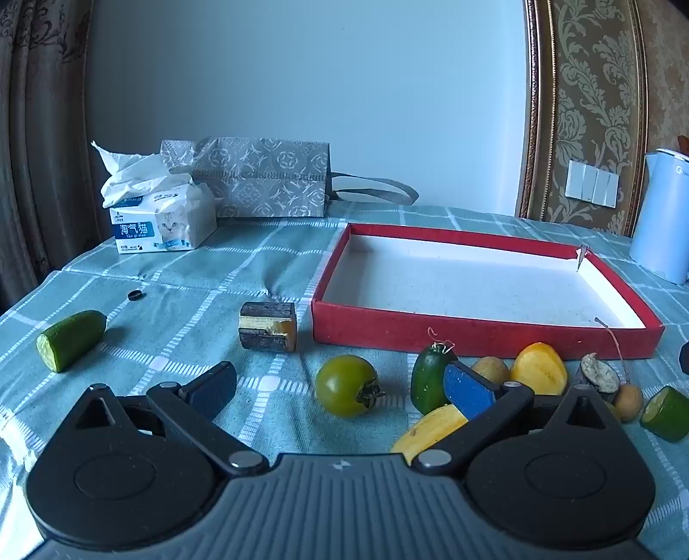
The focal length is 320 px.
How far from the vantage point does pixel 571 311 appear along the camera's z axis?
0.266m

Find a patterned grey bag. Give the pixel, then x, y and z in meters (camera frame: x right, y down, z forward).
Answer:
(263, 177), at (-0.122, -0.172, 0.475)

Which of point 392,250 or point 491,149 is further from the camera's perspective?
point 491,149

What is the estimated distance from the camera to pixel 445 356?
165mm

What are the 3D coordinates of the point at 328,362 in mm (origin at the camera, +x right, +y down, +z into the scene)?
(-7, 41, 173)

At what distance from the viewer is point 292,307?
0.712 feet

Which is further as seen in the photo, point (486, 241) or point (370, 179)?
point (370, 179)

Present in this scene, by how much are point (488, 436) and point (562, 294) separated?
31.0cm

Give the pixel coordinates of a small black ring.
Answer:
(135, 295)

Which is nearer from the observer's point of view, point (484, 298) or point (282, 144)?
point (484, 298)

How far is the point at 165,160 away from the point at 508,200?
732 mm

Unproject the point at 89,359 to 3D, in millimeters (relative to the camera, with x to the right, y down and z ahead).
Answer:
(-200, 58, 193)

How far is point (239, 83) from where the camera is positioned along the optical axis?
2.181 feet

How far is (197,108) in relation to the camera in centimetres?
69.8

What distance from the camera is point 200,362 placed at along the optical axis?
0.206 metres

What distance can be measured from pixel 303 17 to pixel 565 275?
77.9cm

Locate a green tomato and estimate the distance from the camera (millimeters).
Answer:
(347, 391), 159 millimeters

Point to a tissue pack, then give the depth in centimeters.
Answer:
(162, 220), 35.7 centimeters

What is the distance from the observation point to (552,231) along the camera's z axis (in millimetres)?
519

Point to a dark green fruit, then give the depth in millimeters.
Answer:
[426,379], 166 millimeters

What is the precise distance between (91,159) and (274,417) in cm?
109.3

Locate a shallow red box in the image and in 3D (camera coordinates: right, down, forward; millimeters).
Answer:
[482, 336], at (95, 33, 200)

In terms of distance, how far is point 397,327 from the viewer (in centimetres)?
20.9
